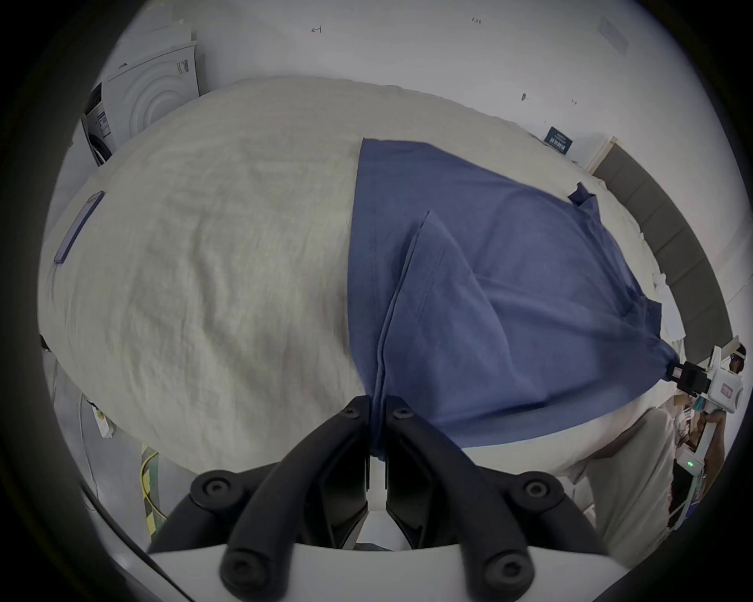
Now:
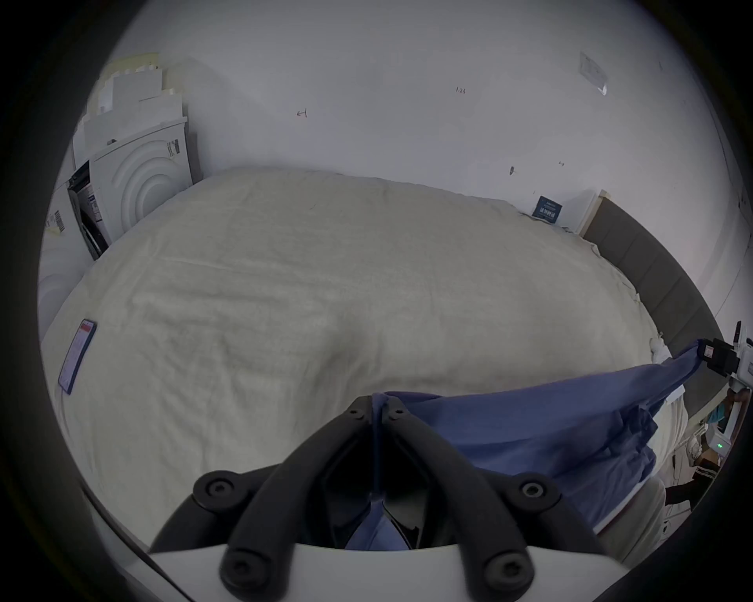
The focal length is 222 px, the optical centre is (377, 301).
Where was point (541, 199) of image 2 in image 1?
[552, 129]
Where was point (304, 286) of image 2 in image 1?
[325, 121]
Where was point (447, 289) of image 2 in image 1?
[457, 142]
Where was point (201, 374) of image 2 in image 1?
[215, 172]
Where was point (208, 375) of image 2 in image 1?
[222, 171]
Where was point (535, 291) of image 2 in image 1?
[541, 175]
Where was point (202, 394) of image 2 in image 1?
[212, 184]
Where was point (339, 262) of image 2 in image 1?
[357, 114]
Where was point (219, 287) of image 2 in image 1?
[240, 127]
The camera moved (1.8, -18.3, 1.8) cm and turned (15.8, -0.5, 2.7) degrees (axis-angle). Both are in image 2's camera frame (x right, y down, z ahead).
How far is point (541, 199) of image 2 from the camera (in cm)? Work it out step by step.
In image 1: (552, 129)
Lens distortion: too large to triangulate
Depth by eye ≈ 88.4 cm
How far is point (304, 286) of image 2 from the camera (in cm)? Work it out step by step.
In image 1: (325, 121)
Lens distortion: too large to triangulate
Depth by eye ≈ 33.8 cm
